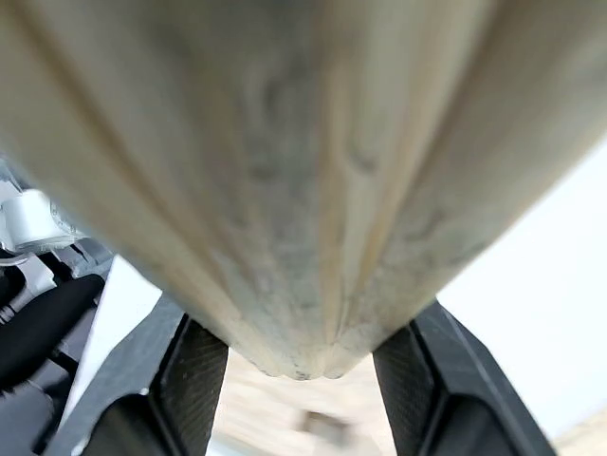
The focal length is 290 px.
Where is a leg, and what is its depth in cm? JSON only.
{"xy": [303, 171], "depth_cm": 3.6}
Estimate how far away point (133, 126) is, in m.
0.032
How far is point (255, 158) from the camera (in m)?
0.034
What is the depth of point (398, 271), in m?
0.051
